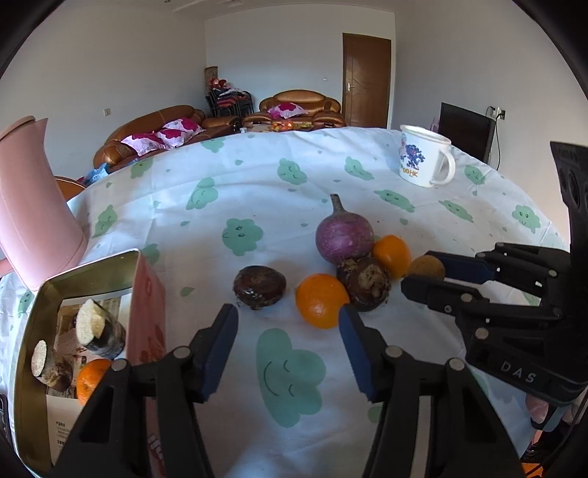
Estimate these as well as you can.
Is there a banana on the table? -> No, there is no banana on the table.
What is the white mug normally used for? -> Holding drinks
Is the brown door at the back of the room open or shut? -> Shut
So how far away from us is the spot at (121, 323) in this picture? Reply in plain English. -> 151 millimetres from the camera.
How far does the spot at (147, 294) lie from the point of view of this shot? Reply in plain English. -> I'd estimate 142 millimetres.
